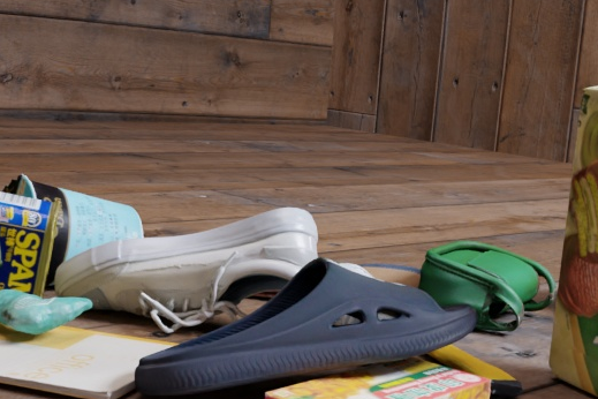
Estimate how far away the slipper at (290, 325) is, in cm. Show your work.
Edges: (135, 370), (476, 314)
Real span across the line of sight ≈ 25.1 cm
Span in pixels = √((476 − 135)² + (370 − 314)²) = 346 px
Focal length ≈ 1060 px
Distance = focal length × real span ÷ span in pixels = 1060 × 25.1 ÷ 346 = 76.9 cm
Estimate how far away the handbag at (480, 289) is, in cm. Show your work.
Edges: (425, 255), (549, 304)
Real span across the line of sight ≈ 13.3 cm
Span in pixels = √((549 − 425)² + (304 − 255)²) = 133 px
Distance = focal length × real span ÷ span in pixels = 1060 × 13.3 ÷ 133 = 106.0 cm
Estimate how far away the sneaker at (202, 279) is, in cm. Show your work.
Edges: (57, 294), (318, 241)
Real span across the line of sight ≈ 23.5 cm
Span in pixels = √((318 − 57)² + (294 − 241)²) = 266 px
Distance = focal length × real span ÷ span in pixels = 1060 × 23.5 ÷ 266 = 93.6 cm
